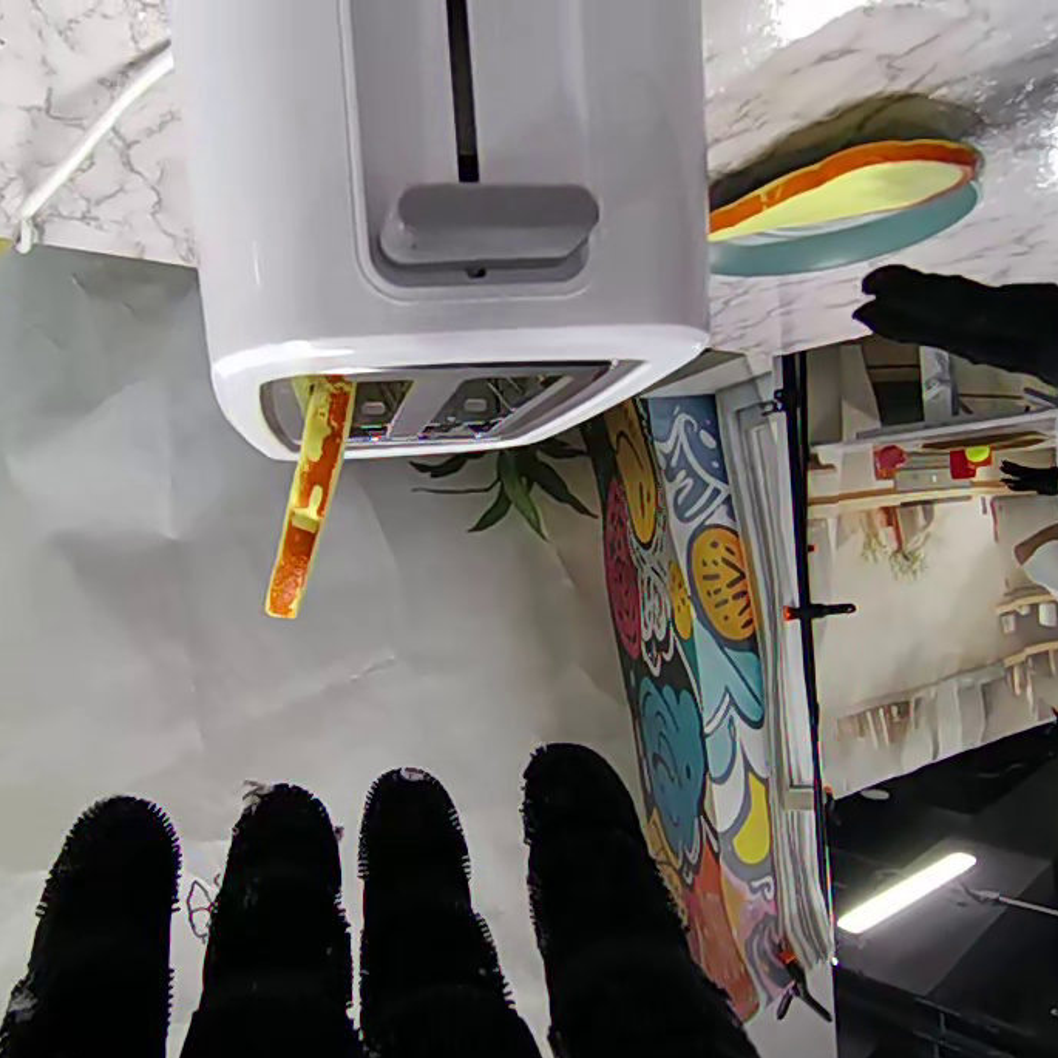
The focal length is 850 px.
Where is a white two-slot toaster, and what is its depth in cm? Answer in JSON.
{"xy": [436, 172], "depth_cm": 18.8}
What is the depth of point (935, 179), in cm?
46.6
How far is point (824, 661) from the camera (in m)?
2.696
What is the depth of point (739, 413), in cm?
142.7
